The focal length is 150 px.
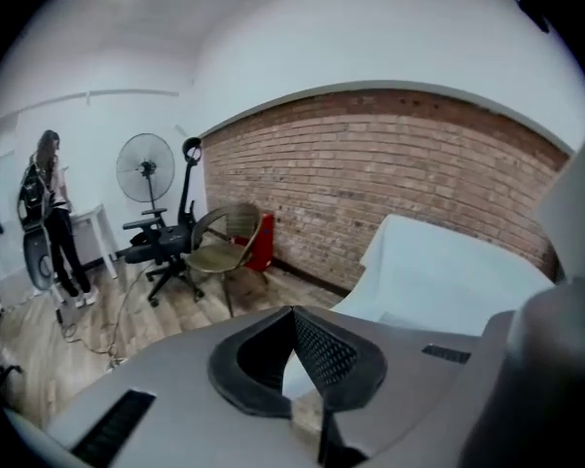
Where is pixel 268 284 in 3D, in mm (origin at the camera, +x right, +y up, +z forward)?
(-208, -435, 1210)

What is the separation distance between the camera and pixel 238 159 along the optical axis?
1364 millimetres

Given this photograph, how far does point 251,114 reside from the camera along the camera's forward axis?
43.68 inches

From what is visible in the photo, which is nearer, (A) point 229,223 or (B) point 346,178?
(B) point 346,178

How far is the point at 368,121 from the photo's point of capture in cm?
68.0

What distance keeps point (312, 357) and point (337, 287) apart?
1.148 meters

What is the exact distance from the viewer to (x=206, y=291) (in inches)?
41.31

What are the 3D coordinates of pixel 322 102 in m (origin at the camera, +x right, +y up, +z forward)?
(0.203, 0.877, 0.779)

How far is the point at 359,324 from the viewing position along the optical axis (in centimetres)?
7.5

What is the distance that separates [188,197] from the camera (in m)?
1.804

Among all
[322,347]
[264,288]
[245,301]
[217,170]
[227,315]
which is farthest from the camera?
[217,170]

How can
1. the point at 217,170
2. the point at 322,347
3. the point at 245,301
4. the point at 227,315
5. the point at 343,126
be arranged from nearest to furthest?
the point at 322,347 < the point at 343,126 < the point at 227,315 < the point at 245,301 < the point at 217,170

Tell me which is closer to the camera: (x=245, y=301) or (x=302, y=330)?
(x=302, y=330)

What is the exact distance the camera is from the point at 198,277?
1.177 meters

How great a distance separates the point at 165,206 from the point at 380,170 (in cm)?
237.5

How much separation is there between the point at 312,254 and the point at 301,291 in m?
0.322

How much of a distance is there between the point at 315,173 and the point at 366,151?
0.359 meters

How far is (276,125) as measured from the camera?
1.019 meters

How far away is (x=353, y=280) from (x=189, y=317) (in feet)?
3.981

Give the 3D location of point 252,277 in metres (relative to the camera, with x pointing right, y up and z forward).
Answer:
(-0.361, -0.397, 1.271)

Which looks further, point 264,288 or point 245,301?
point 264,288

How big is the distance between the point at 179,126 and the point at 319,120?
77.71 inches

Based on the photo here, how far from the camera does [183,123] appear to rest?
1461 millimetres
